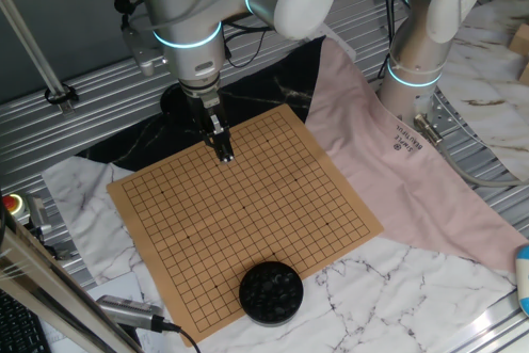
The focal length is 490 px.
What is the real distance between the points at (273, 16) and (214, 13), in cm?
9.8
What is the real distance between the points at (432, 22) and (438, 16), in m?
0.02
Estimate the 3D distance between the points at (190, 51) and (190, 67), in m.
0.03
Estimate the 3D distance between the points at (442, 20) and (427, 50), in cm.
8.8
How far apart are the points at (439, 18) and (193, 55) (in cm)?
48.5
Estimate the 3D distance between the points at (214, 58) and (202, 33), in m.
0.06
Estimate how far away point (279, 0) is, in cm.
63.6
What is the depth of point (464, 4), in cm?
93.1
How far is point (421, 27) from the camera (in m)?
0.97
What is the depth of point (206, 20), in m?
0.69
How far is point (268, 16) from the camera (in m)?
0.66
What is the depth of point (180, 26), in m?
0.67
